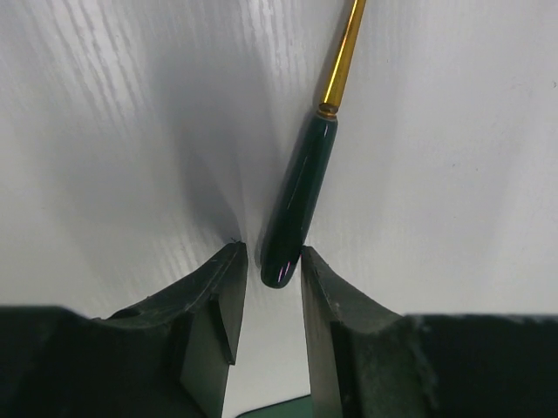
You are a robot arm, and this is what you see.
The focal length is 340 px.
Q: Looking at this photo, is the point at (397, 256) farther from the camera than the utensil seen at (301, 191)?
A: yes
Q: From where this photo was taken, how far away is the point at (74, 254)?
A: 13.8 centimeters
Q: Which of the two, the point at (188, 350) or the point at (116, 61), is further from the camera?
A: the point at (116, 61)
